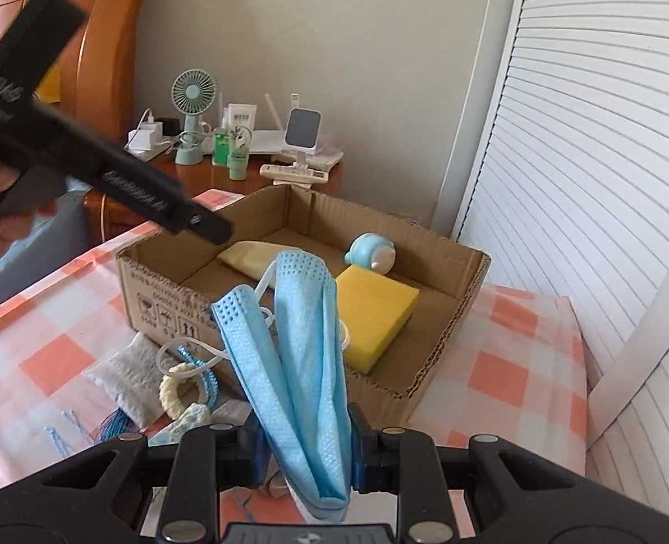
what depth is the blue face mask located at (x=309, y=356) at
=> 125 mm.
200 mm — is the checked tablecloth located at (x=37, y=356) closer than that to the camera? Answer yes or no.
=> No.
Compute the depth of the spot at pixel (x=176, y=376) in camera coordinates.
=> 269 mm.
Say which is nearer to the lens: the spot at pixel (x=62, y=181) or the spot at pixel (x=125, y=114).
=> The spot at pixel (x=62, y=181).
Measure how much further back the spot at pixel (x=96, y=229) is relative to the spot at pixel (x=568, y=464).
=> 435 mm.
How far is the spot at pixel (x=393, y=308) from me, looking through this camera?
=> 335 mm.
